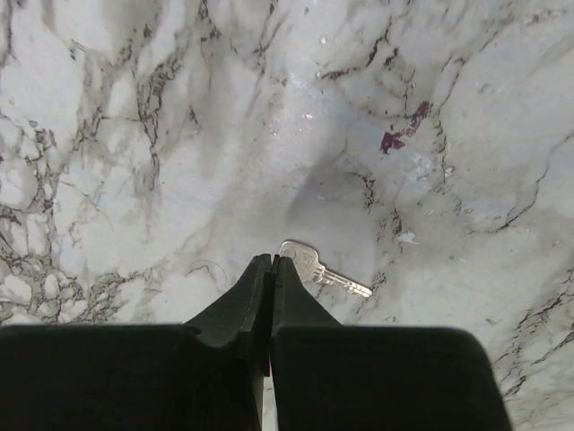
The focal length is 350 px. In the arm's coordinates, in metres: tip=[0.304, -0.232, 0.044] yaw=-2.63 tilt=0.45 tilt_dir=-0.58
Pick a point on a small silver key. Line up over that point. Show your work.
Small silver key: at (303, 255)
Spot straight below the gripper: (288, 232)
Error right in the picture ≈ 0.008 m
Error up in the picture ≈ -0.012 m
Picture right, in the arm's axes = (cos(yaw), sin(yaw)) = (cos(-2.63), sin(-2.63)) = (-0.872, -0.490)
Picture up, in the arm's axes = (-sin(yaw), cos(yaw)) = (0.490, -0.872)
Move = error right × picture right + error up × picture up = 0.008 × (-0.872, -0.490) + (-0.012) × (0.490, -0.872) = (-0.013, 0.007) m
Goal = tip + move = (0.304, -0.232) + (-0.013, 0.007) = (0.291, -0.225) m
Distance to move = √((-0.013)² + 0.007²) = 0.015 m
Lined up already (within 0.02 m)? 0.015 < 0.02, so yes
